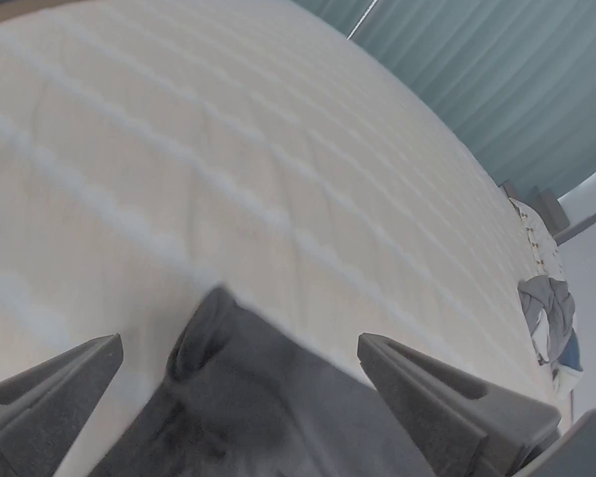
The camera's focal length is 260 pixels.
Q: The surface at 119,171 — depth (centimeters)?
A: approx. 14.6 cm
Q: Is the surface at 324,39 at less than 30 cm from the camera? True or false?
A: false
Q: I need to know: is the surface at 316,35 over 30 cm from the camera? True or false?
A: true
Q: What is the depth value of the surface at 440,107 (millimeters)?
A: approx. 1286 mm
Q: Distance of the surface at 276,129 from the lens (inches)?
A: approx. 10.7 in
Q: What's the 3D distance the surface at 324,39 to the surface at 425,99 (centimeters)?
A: approx. 89.0 cm
